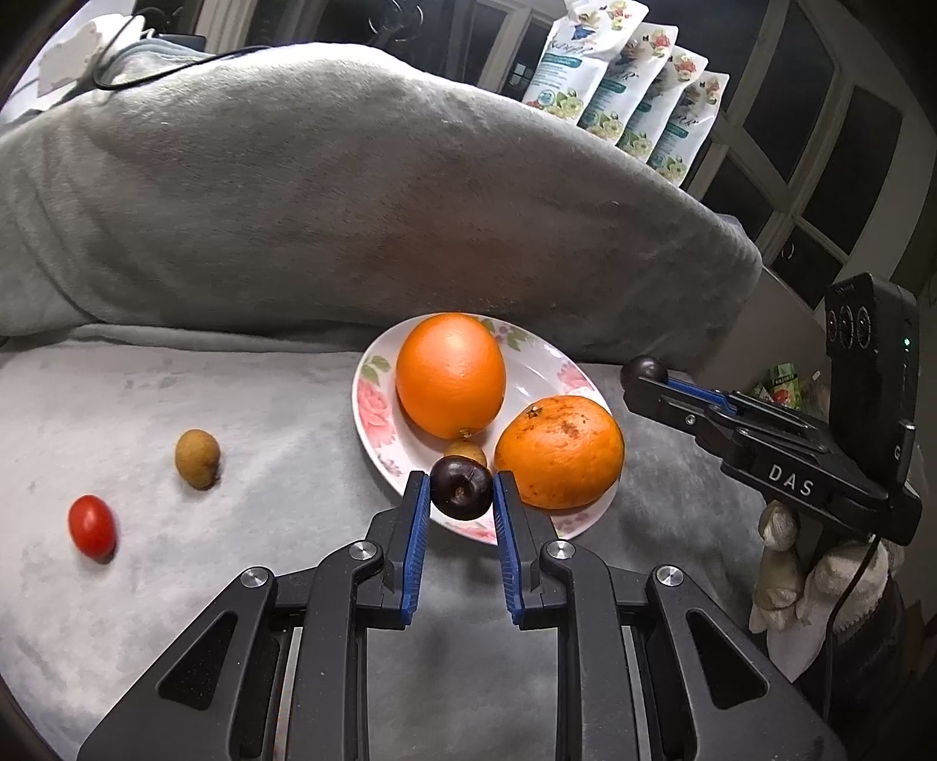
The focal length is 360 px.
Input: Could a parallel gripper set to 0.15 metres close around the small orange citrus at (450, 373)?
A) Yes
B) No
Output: A
